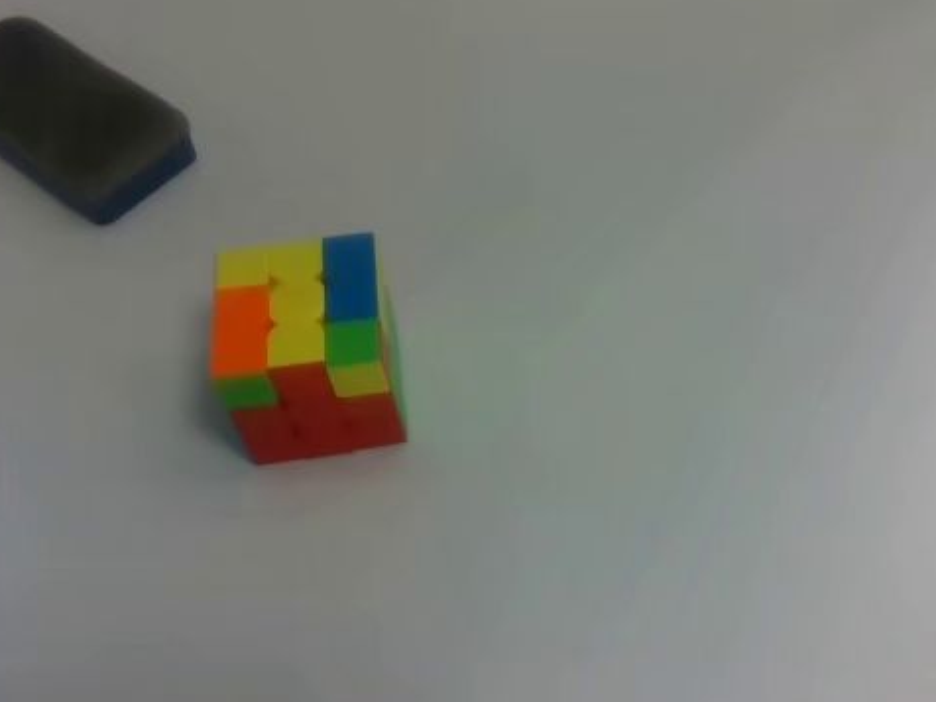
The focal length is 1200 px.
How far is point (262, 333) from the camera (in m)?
0.401
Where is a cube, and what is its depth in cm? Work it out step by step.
Pixel: (307, 345)
Opposite edges: (290, 241), (316, 456)
Apparent span = √((316 − 290)² + (456 − 241)²) = 217 px
Actual span ≈ 7.6 cm
Depth = focal length × actual span ÷ apparent span = 1200 × 7.6 ÷ 217 = 42.0 cm
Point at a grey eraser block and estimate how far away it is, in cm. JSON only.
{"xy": [71, 122], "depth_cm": 51.2}
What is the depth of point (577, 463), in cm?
43.2
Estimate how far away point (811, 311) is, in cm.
46.7
